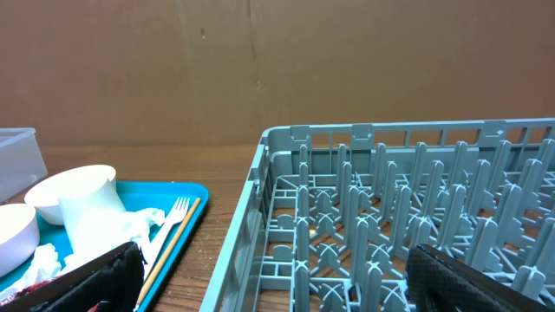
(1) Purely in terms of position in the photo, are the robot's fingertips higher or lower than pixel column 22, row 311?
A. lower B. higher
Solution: B
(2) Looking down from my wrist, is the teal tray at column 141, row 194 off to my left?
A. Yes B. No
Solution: A
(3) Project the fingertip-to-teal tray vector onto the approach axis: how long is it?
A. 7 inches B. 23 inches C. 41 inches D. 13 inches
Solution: D
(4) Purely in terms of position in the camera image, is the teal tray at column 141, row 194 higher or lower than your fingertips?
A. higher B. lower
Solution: A
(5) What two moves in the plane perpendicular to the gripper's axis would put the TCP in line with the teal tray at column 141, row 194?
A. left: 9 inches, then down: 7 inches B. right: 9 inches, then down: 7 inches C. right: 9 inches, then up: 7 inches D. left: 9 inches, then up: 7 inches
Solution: A
